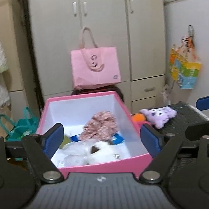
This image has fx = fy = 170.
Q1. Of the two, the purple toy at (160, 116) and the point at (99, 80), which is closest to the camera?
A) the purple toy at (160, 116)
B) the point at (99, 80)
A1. A)

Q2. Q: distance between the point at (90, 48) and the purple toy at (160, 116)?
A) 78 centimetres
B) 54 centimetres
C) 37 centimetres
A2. A)

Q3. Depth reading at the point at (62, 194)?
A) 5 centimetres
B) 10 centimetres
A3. A)

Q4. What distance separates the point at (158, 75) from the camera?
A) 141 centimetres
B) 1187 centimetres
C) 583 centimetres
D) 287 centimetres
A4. A)

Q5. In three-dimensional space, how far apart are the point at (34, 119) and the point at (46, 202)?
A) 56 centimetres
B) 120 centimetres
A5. B)

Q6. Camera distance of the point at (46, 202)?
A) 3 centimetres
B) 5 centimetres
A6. B)

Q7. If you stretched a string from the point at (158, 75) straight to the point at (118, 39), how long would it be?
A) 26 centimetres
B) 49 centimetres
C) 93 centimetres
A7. B)

